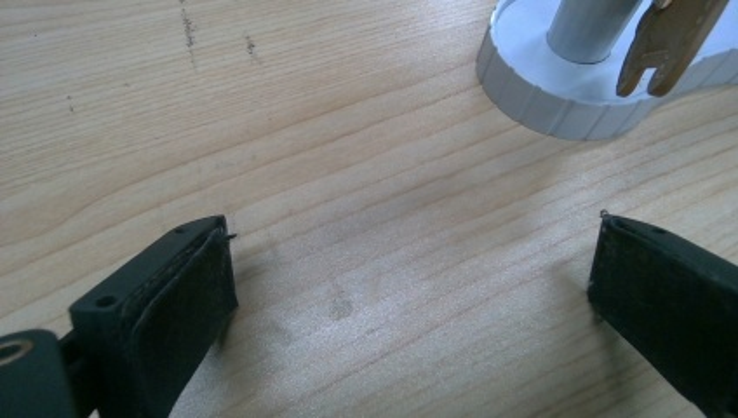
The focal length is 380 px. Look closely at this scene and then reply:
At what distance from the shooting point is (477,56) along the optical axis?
131mm

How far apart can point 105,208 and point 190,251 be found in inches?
2.27

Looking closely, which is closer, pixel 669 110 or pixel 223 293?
pixel 223 293

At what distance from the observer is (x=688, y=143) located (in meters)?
0.118

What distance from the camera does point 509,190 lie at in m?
0.111

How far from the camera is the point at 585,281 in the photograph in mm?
98

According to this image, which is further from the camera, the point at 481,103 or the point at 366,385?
the point at 481,103

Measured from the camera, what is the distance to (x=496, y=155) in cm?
11.6

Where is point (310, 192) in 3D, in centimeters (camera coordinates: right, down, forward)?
(-1.7, -0.5, 11.1)

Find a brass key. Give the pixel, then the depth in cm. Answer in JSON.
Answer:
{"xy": [669, 44], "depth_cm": 7.9}

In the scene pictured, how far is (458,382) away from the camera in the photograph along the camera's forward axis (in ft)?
0.287

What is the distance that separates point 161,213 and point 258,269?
0.113 feet

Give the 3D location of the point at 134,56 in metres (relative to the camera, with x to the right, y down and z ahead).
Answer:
(-0.086, -0.056, 0.137)

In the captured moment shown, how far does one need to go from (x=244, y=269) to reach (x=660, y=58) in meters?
0.111

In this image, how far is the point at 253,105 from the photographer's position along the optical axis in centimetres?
12.6

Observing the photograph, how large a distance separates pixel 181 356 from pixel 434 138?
0.089m

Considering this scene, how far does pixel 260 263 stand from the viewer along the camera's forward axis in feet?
0.331

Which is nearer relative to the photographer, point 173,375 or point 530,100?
point 173,375
